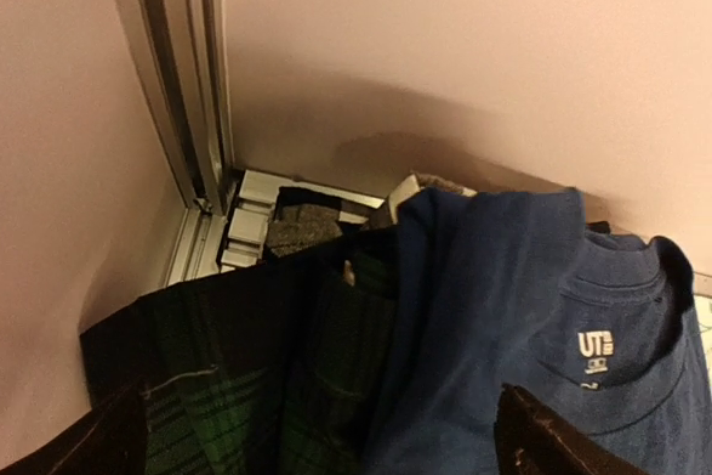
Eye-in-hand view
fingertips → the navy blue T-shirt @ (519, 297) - 7 centimetres
